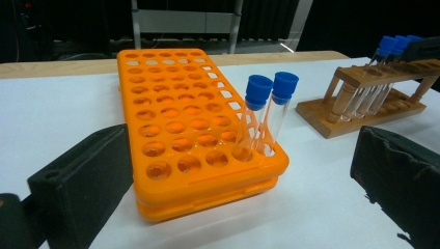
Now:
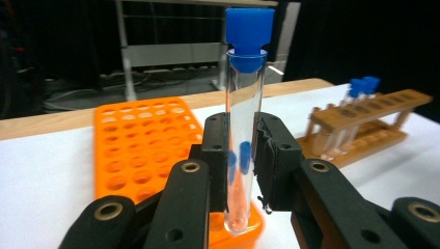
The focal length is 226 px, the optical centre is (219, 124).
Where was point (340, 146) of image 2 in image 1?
[359, 110]
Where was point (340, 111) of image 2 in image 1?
[367, 70]
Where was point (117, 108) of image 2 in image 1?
[140, 53]
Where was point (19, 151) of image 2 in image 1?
[43, 89]
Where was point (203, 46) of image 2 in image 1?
[216, 15]
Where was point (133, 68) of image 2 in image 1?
[142, 35]
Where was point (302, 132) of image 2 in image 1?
[320, 94]
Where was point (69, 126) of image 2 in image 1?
[88, 72]
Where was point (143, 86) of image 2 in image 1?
hidden
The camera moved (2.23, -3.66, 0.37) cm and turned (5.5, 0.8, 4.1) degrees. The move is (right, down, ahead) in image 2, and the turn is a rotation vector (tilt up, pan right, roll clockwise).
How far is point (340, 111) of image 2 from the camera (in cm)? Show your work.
Match in image 1: (367, 70)
Lens distortion: small
With the camera's turn undone = (367, 70) rotated by (-5.5, -0.8, -4.1) degrees = (356, 83)
Parallax in y = 83 - 111 = -28 px
Pixels from centre = 83 - 124 = -41 px
Depth = (focal length × move down - pixels from centre × move ahead) / parallax = (226 × (-3.66) - (-41) × 0.37) / (-28) = (-827.16 - (-15.17)) / (-28) = -811.99 / (-28) = 29.0 cm
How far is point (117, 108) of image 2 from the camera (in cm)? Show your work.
Match in image 1: (140, 53)
Lens distortion: small
With the camera's turn undone = (140, 53) rotated by (-5.5, -0.8, -4.1) degrees = (134, 82)
Parallax in y = 82 - 108 = -26 px
Pixels from centre = 82 - 124 = -42 px
Depth = (focal length × move down - pixels from centre × move ahead) / parallax = (226 × (-3.66) - (-42) × 0.37) / (-26) = (-827.16 - (-15.54)) / (-26) = -811.62 / (-26) = 31.2 cm
